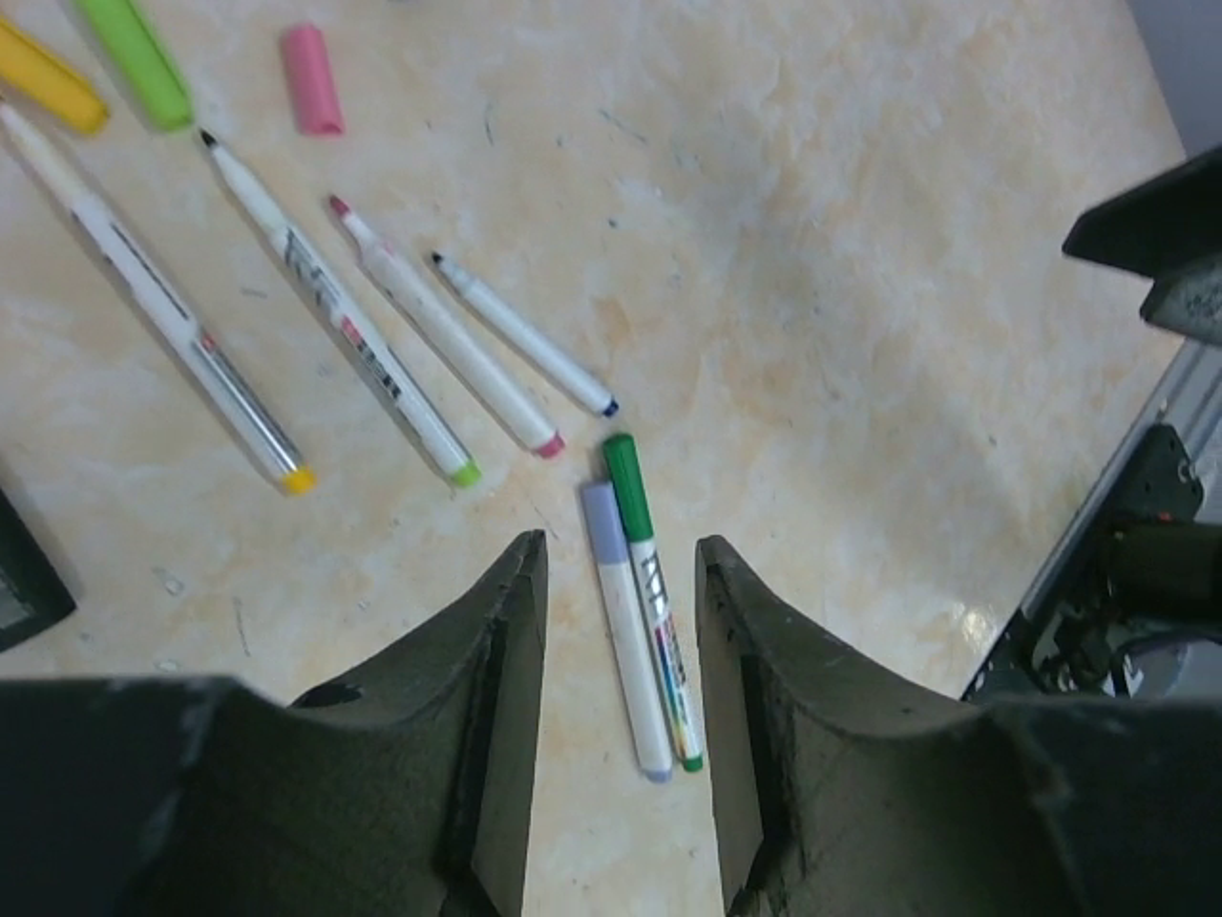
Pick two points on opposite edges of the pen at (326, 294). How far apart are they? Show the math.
Actual span ≈ 13.2 cm
Opposite edges: (209, 134), (467, 485)
Span in the image = √((467 − 209)² + (485 − 134)²) = 436 px
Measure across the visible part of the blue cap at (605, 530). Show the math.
Actual span ≈ 3.2 cm
Opposite edges: (595, 483), (613, 565)
Span in the image = √((613 − 595)² + (565 − 483)²) = 84 px
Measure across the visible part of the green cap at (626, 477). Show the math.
Actual span ≈ 4.0 cm
Opposite edges: (616, 436), (641, 538)
Span in the image = √((641 − 616)² + (538 − 436)²) = 105 px
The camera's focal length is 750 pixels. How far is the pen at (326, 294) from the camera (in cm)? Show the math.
Depth = focal length × actual span ÷ span in the image = 750 × 13.2 ÷ 436 = 22.7 cm
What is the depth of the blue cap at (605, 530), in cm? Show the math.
Depth = focal length × actual span ÷ span in the image = 750 × 3.2 ÷ 84 = 28.6 cm
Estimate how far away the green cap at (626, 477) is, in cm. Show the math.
Depth = focal length × actual span ÷ span in the image = 750 × 4.0 ÷ 105 = 28.6 cm
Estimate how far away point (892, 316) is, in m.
0.367
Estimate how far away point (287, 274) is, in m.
0.236
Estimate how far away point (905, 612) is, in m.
0.375
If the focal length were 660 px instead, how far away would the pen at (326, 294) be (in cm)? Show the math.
Depth = focal length × actual span ÷ span in the image = 660 × 13.2 ÷ 436 = 20.0 cm
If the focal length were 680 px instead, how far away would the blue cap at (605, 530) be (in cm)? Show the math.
Depth = focal length × actual span ÷ span in the image = 680 × 3.2 ÷ 84 = 25.9 cm
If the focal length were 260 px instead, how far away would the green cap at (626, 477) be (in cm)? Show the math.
Depth = focal length × actual span ÷ span in the image = 260 × 4.0 ÷ 105 = 9.9 cm
